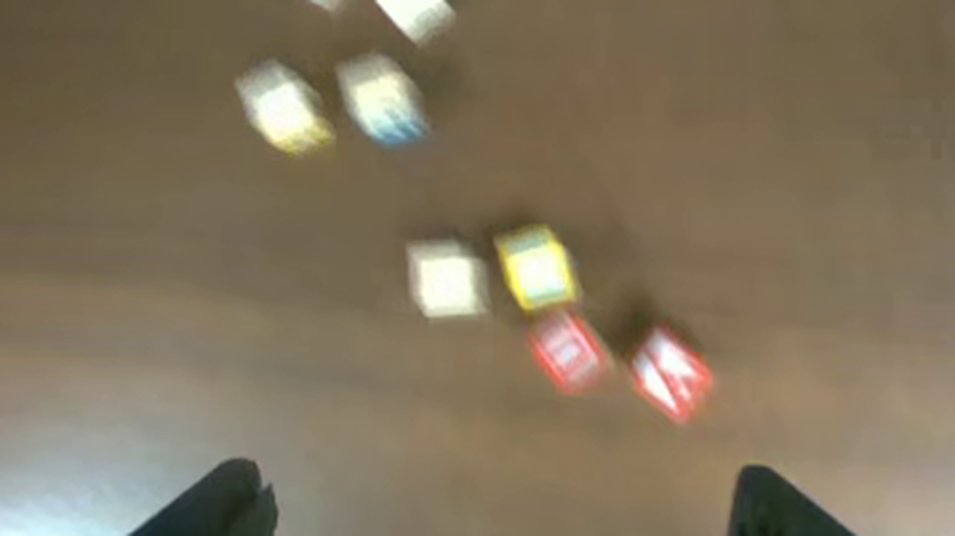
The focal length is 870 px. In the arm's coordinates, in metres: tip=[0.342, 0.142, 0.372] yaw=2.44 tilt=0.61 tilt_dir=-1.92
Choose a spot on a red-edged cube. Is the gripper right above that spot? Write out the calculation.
Red-edged cube: at (673, 377)
Going straight down, the gripper lands at: (658, 353)
Gap right in the picture ≈ 0.008 m
Gap up in the picture ≈ -0.012 m
Picture right, in the arm's axes = (cos(yaw), sin(yaw)) = (cos(2.44), sin(2.44)) = (-0.764, 0.645)
Picture up, in the arm's axes = (-sin(yaw), cos(yaw)) = (-0.645, -0.764)
Move = gap right × picture right + gap up × picture up = 0.008 × (-0.764, 0.645) + (-0.012) × (-0.645, -0.764) = (0.002, 0.014) m
Target = tip + move = (0.342, 0.142) + (0.002, 0.014) = (0.344, 0.156) m
Length of the move = √(0.002² + 0.014²) = 0.014 m
Lined up (within 0.02 m)? 0.014 < 0.02, so yes
